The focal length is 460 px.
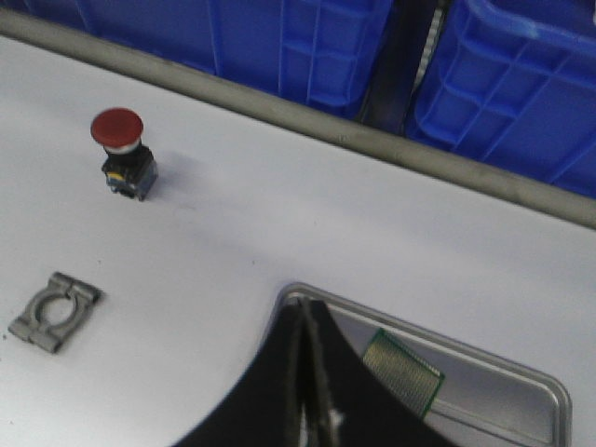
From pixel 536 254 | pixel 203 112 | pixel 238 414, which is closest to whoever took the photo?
pixel 238 414

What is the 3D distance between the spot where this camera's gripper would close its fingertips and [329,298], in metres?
0.26

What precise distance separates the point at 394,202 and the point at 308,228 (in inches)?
3.57

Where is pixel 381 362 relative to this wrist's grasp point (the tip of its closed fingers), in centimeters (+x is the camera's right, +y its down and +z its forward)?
(6.4, 8.4, 24.0)

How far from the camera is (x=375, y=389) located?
0.07 meters

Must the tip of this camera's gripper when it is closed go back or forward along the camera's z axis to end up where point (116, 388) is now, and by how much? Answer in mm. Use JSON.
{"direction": "forward", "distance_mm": 210}

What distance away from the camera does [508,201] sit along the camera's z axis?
1.505ft

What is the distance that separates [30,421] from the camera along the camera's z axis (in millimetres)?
309

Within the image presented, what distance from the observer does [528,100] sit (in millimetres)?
359

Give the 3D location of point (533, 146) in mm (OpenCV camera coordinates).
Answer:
(208, -58, 404)

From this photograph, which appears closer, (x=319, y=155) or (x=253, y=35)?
(x=253, y=35)

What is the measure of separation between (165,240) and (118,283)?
2.00 inches

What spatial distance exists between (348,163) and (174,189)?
0.17m

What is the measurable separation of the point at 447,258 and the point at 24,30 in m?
0.48

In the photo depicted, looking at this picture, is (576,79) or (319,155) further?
(319,155)

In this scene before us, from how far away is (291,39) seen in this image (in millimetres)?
388

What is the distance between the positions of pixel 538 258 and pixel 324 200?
0.20m

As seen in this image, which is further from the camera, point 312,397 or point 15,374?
point 15,374

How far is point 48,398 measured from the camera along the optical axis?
0.32m

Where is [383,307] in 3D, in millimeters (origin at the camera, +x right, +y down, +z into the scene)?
(74, 79, 384)

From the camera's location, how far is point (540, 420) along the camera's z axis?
0.34m

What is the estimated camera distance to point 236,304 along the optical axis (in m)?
0.37

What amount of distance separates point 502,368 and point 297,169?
24.6 centimetres

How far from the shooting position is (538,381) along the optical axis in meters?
0.36

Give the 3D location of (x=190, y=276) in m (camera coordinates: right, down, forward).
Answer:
(-0.086, 0.052, 0.379)

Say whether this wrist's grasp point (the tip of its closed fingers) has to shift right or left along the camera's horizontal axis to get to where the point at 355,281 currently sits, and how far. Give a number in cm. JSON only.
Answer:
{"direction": "right", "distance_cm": 4.9}

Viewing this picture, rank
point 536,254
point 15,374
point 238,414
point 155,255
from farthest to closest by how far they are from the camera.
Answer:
point 536,254
point 155,255
point 15,374
point 238,414
